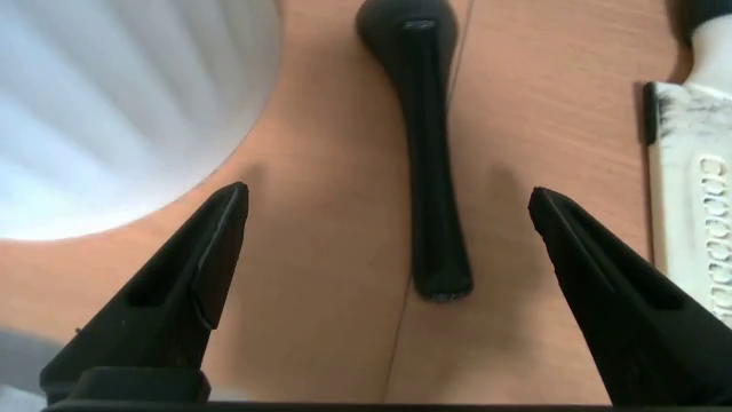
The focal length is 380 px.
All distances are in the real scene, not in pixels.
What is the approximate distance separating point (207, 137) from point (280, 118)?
0.04 meters

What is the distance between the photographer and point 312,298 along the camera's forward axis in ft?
0.50

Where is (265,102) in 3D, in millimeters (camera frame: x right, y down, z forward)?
(-47, -49, 177)

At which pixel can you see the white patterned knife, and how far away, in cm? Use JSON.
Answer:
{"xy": [692, 218], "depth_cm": 16.2}

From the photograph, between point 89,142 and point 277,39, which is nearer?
point 89,142

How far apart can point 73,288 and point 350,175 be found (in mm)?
123

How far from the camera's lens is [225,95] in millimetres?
154

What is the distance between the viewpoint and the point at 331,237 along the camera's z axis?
0.531 feet

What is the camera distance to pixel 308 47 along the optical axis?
0.19 m

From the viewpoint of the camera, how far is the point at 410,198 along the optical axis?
0.559ft

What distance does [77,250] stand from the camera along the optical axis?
154 mm

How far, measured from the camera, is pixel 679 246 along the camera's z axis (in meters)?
0.16

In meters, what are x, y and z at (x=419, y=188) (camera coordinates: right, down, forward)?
(0.024, -0.008, 0.165)

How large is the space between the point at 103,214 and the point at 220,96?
68mm

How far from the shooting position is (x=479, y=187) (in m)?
0.18

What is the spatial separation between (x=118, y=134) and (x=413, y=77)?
124mm
